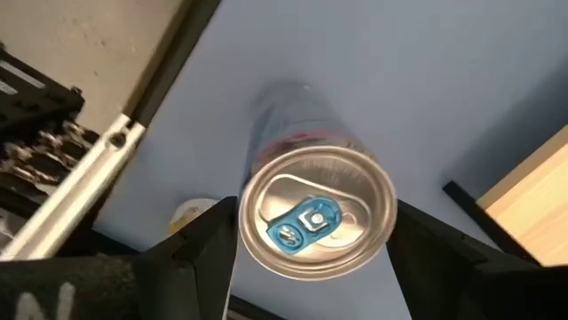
> Euclidean distance, fingertips → the silver can at pixel (316,213)? A rough figure will do.
Around 20 millimeters.
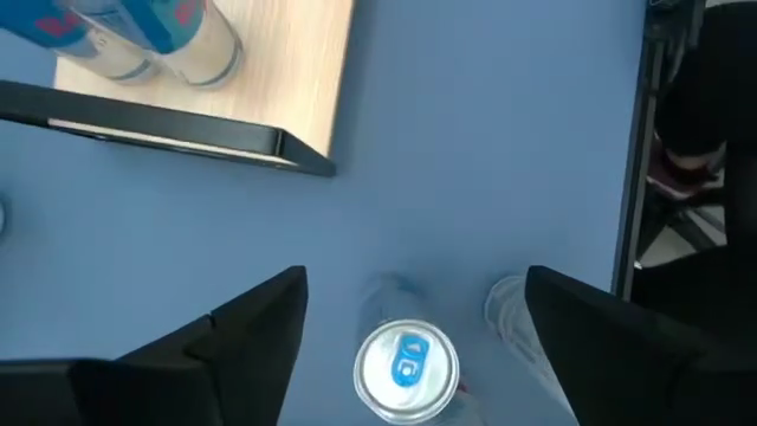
> Euclidean distance, fingertips → the can at pixel (406,363)? A rough figure will do.
Around 84 millimeters.
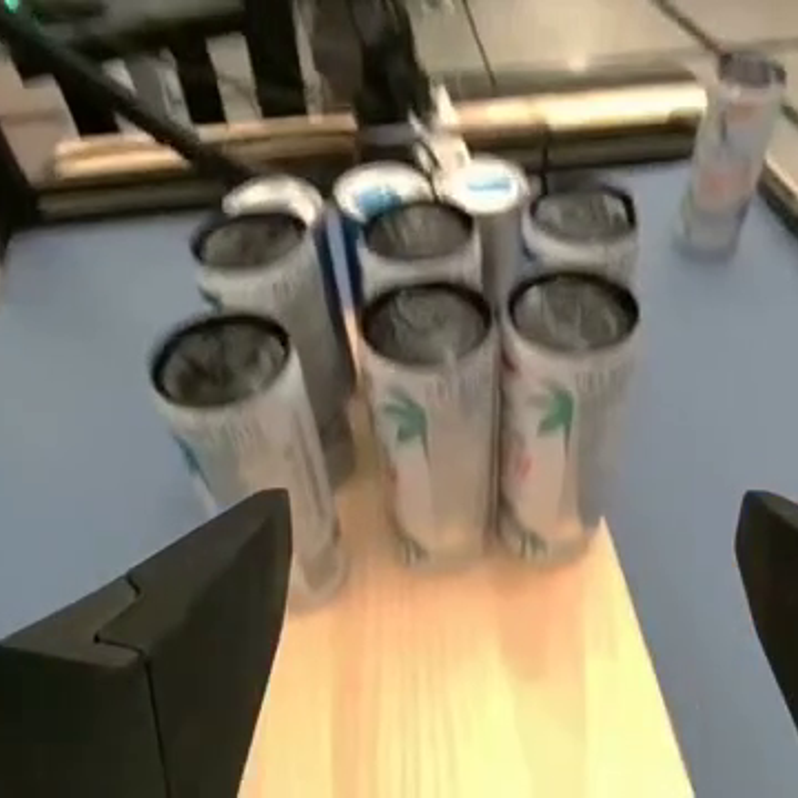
> Euclidean distance, fingertips → the cans at pixel (402,353)? A rough figure will do.
Around 179 millimeters.
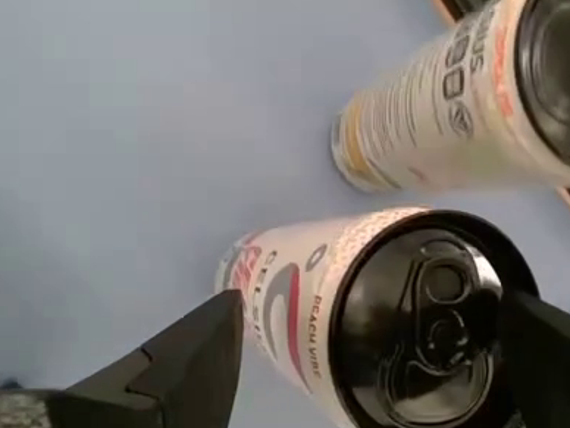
> Euclidean distance, fingertips → the white can at pixel (545,68)? A rough figure will do.
Around 71 millimeters.
